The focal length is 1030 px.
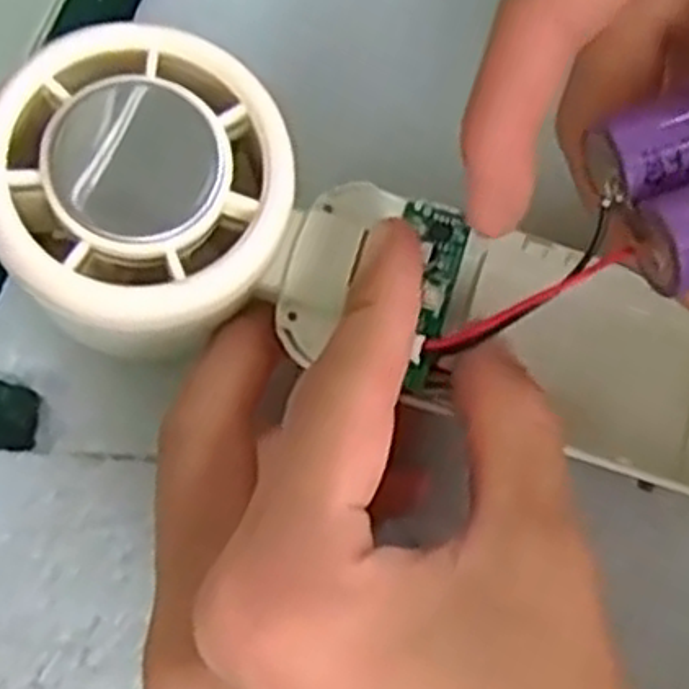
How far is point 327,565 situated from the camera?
159mm

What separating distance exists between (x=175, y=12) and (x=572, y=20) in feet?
0.37

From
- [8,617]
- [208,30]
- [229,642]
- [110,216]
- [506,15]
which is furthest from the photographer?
[208,30]

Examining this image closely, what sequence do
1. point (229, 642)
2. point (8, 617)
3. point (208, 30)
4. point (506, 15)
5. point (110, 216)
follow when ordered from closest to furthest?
point (229, 642), point (506, 15), point (110, 216), point (8, 617), point (208, 30)

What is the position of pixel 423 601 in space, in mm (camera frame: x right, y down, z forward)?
(12, 40, 161)

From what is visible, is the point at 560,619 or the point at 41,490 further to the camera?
the point at 41,490

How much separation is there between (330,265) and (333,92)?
0.06 m

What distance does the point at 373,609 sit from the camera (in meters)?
0.16

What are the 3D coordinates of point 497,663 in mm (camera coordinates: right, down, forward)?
(23, 49, 159)

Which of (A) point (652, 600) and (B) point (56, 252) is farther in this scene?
(A) point (652, 600)

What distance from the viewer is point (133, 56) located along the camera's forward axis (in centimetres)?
19.0

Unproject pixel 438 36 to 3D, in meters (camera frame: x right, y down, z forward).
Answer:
(0.023, -0.075, 0.246)

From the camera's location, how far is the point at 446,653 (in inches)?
6.26

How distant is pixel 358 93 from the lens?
248 mm

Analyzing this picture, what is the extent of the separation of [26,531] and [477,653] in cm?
11.2

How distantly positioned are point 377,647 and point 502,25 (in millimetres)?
107

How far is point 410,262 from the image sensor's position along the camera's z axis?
193mm

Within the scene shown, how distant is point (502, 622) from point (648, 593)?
0.08 m

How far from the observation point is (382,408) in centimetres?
17.7

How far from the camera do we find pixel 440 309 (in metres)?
0.21

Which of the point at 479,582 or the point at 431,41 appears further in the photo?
the point at 431,41

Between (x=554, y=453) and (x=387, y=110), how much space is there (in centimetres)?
10.2

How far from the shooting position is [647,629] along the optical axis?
0.733ft
